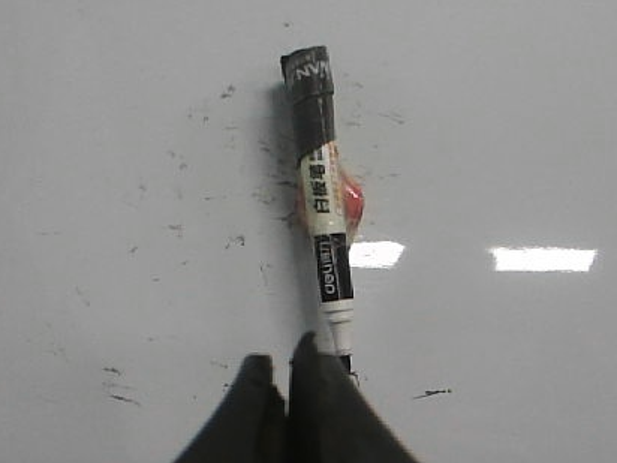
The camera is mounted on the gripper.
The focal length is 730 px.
How far does the camera sit from the spot at 280,185? Reply in plain English.
=> Roughly 0.328 m from the viewpoint.
How far does the camera sit from the spot at 385,447? Reply in plain English.
=> Roughly 0.090 m from the viewpoint.
How far does the camera sit from the spot at 196,114? Reply in plain English.
=> Roughly 0.325 m from the viewpoint.
